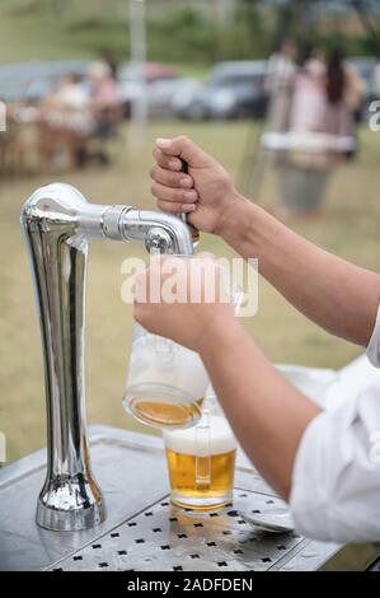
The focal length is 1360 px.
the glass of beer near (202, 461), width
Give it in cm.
8 cm.
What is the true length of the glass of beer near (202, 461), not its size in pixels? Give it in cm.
15 cm.
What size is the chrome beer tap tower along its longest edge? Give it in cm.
37 cm.
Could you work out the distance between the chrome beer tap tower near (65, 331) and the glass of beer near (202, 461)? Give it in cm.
23 cm.
